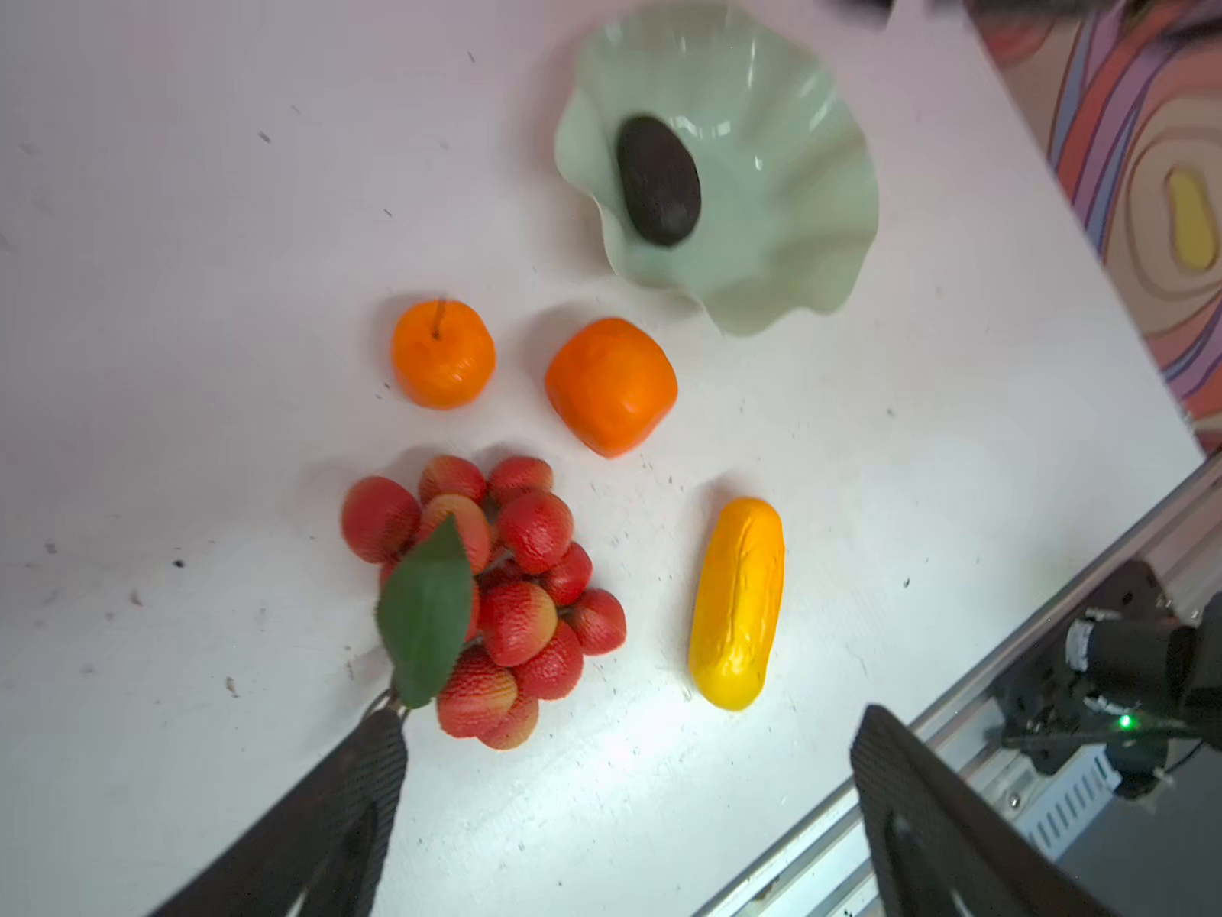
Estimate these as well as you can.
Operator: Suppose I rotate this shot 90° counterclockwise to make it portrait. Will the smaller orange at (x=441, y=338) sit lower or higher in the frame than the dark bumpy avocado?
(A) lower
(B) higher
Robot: (A)
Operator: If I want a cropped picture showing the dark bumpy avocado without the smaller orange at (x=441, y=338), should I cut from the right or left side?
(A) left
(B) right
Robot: (A)
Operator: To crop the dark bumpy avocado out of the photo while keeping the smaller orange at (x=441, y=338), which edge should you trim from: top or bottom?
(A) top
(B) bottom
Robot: (A)
